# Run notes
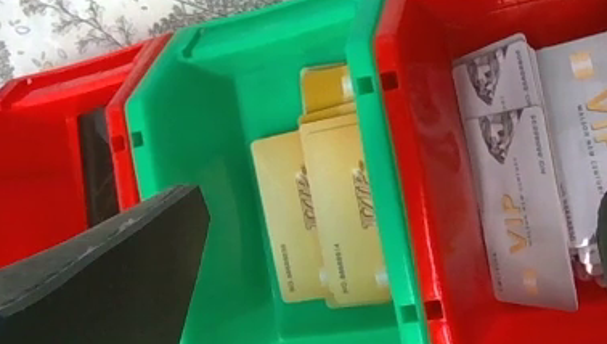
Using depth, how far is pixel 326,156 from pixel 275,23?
7.0 cm

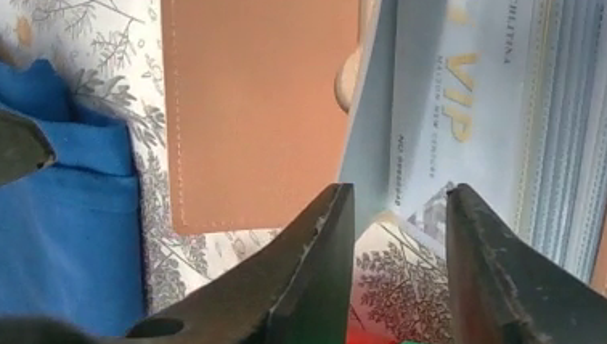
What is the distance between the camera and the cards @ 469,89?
19.1 cm

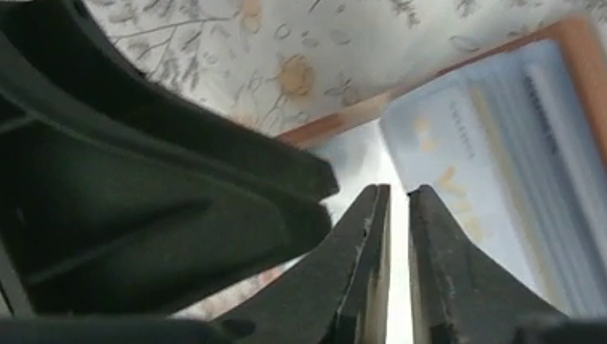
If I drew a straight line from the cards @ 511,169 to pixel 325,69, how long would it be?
10.4 cm

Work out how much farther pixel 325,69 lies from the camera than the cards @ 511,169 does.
7.9 cm

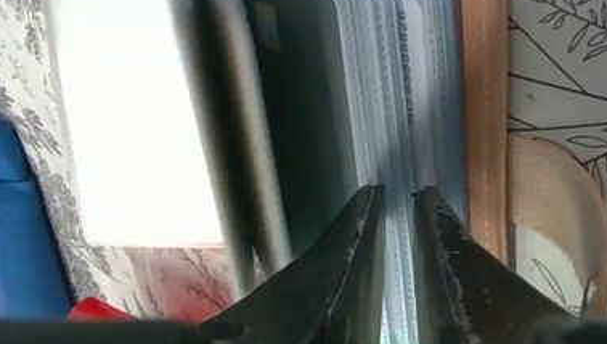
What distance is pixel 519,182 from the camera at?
14.7 cm

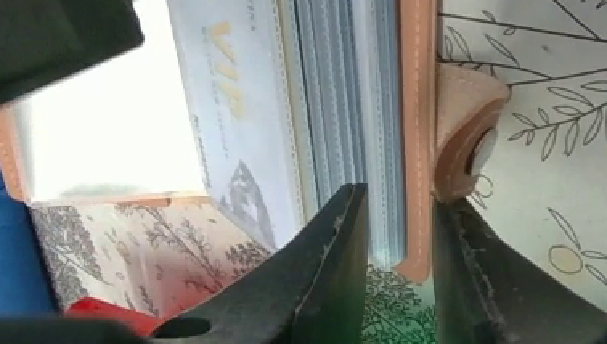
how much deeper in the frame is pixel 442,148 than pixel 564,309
8.4 cm

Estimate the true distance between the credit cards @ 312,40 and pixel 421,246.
6.3 cm

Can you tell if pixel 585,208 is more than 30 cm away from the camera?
no

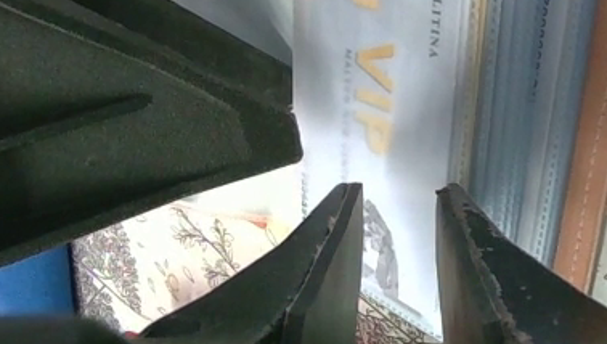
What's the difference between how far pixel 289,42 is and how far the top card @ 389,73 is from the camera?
3.8 cm

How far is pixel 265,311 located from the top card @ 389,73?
8.2 cm

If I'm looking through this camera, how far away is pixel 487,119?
13.9 cm

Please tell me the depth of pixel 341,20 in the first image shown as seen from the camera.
30.7 cm

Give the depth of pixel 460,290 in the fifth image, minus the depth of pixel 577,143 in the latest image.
-5.0 cm

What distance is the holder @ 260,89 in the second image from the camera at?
21.1 cm

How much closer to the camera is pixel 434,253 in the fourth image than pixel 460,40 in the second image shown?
7.9 cm

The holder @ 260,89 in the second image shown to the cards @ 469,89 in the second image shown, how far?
6.3 cm

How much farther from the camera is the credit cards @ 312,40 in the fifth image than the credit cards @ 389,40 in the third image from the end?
2.5 cm

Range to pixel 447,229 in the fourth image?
11.4 cm

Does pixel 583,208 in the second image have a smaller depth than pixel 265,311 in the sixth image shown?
no

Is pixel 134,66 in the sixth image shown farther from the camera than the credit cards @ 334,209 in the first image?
no

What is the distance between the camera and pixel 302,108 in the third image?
29.6 cm

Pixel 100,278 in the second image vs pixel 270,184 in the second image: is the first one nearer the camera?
no

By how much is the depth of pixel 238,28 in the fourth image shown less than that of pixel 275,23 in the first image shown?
15.9 cm

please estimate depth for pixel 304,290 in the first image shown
36.4 cm

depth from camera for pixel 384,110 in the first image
26.6 cm

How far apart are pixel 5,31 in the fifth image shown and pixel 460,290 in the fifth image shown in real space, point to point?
11.0 cm

